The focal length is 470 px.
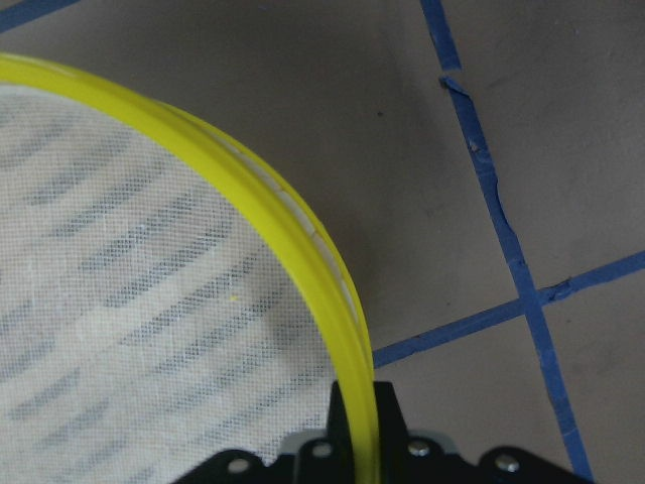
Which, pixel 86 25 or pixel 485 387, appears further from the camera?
pixel 485 387

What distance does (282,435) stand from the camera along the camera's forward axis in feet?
0.519

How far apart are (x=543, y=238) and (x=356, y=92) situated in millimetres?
129

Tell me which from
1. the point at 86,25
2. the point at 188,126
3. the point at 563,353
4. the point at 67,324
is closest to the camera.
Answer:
the point at 188,126

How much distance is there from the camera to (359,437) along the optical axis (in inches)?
4.89

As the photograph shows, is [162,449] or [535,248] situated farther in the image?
[535,248]

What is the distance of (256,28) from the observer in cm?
23.8

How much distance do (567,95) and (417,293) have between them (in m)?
0.131

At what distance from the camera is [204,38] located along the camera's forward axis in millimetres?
239

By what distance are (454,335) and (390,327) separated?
0.036 m

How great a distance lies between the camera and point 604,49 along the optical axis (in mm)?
243

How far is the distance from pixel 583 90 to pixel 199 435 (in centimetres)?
24.6

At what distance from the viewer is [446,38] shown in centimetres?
24.1

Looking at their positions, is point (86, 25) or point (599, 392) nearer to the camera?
point (86, 25)

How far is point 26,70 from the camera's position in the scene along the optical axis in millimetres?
100

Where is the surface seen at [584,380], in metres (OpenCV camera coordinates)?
(0.149, 0.080, 0.269)

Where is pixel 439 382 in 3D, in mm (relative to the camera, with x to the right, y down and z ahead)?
(66, 80, 268)

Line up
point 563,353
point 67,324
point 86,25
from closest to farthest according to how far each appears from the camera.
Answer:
1. point 67,324
2. point 86,25
3. point 563,353

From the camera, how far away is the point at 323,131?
24.7cm

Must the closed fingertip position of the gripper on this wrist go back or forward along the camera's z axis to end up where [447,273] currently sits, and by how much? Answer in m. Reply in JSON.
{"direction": "forward", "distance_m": 0.099}

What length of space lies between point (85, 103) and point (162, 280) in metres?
0.068

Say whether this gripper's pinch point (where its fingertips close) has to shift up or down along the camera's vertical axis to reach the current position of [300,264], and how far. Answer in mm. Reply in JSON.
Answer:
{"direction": "up", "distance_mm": 52}

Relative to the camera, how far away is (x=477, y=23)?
0.240 m

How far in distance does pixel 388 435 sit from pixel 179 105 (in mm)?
194

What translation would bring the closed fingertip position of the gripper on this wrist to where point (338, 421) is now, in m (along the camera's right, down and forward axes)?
(-0.008, -0.008, -0.030)

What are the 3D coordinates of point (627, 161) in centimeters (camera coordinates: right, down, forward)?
(16.3, -4.3, 25.1)

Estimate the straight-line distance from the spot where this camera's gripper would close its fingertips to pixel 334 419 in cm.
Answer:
3.1
